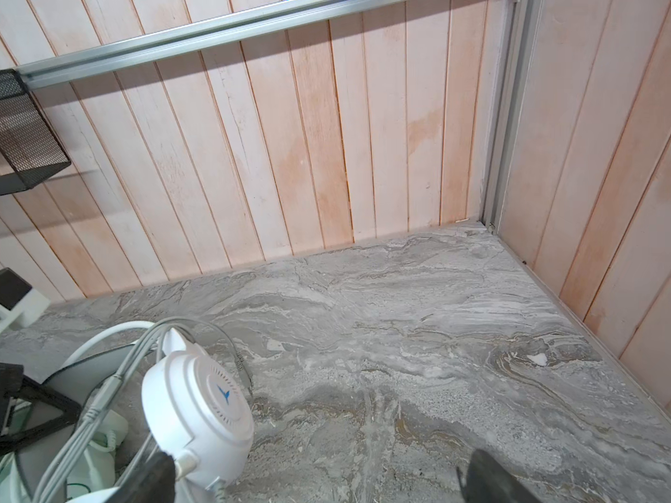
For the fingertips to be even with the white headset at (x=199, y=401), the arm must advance 9.8cm.
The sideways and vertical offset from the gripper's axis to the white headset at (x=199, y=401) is 7.7cm left and 7.5cm down.
